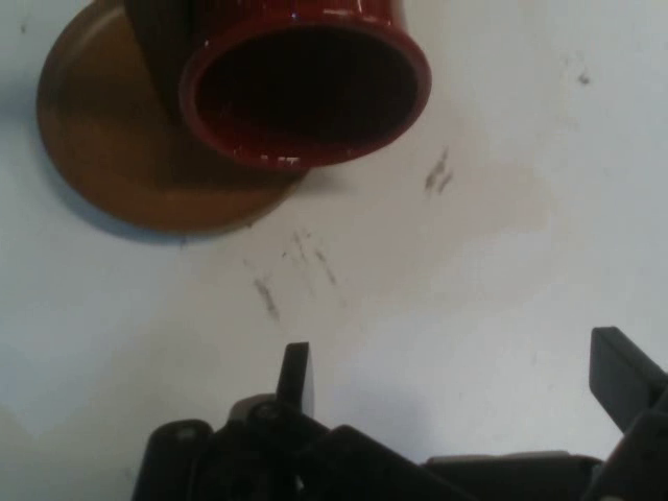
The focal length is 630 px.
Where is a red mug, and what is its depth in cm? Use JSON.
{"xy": [308, 78], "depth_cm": 31.2}
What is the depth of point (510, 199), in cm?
33.8
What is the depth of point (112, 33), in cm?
34.2
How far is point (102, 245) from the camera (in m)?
0.317
